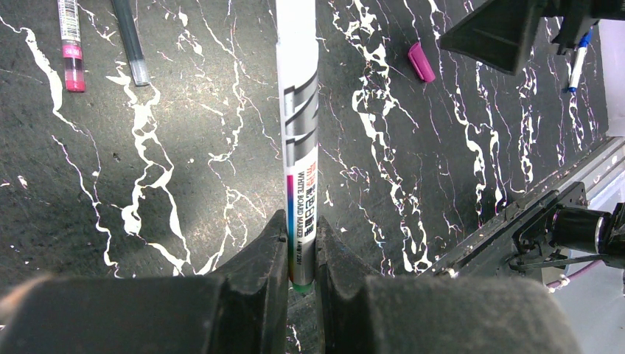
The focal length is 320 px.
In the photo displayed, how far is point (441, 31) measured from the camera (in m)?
0.353

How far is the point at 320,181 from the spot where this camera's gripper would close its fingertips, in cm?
14.1

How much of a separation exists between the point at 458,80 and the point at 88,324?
41.5cm

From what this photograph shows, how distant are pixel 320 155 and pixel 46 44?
0.205 m

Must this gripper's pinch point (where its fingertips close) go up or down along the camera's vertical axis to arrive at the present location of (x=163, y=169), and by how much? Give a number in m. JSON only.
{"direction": "up", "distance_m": 0.025}

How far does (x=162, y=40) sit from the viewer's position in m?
0.220

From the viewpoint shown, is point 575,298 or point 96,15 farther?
point 575,298

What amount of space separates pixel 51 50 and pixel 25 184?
0.083 m

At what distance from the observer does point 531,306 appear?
0.104 feet

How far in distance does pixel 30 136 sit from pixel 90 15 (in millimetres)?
84

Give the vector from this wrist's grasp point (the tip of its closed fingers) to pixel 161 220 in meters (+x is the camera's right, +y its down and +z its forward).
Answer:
(-0.102, 0.011, 0.078)

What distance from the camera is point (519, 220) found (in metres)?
0.450

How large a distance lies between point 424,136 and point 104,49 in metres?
0.301

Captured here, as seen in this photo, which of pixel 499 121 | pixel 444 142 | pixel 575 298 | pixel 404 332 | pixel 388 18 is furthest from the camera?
pixel 575 298

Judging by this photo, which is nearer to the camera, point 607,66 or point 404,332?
point 404,332

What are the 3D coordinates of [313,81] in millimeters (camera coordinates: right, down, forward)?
(2, -23, 74)

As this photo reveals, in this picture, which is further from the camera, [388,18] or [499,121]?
[499,121]

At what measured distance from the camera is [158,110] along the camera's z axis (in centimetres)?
22.2

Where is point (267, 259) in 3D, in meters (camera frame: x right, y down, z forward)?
(-0.011, 0.022, 0.090)

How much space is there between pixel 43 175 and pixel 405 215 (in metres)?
0.310

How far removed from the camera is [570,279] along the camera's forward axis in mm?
517

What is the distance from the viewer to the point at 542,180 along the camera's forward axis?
1.556 ft

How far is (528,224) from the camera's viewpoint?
45.7cm

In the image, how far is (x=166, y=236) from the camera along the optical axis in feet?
0.753

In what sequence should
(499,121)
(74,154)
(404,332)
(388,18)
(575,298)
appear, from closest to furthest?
(404,332)
(74,154)
(388,18)
(499,121)
(575,298)

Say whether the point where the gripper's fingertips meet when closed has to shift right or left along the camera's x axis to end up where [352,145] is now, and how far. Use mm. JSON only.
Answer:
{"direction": "right", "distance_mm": 46}

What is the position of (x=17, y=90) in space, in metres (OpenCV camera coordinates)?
(-0.170, -0.053, 0.185)
